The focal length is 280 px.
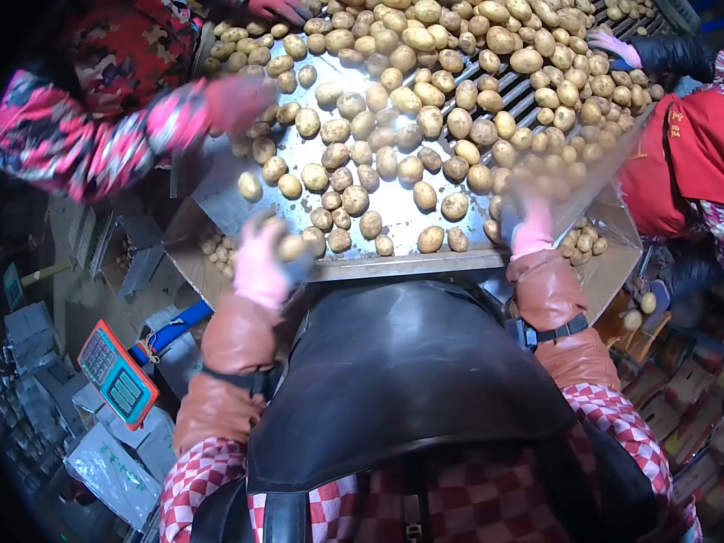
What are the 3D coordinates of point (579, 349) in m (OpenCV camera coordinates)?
(0.286, 0.107, 0.277)

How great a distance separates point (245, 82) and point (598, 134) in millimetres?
704

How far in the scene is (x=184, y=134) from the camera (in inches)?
12.15

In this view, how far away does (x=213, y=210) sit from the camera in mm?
554

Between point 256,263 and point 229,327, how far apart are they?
9.3 centimetres

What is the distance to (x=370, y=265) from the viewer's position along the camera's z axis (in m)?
0.494

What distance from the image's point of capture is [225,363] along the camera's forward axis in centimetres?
32.1

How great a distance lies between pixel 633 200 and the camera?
0.432 meters

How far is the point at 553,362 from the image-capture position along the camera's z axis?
30.5cm

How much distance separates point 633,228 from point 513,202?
42.5cm

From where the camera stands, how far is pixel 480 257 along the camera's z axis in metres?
0.473

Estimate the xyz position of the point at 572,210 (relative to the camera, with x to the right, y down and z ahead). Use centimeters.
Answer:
(41.7, -12.4, 43.0)

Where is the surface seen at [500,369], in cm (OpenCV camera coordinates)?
(11.1, 8.0, 19.6)

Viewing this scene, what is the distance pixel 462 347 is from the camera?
0.230 meters

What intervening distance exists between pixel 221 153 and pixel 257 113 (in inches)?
7.80

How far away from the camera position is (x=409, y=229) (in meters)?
0.521

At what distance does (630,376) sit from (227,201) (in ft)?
7.639
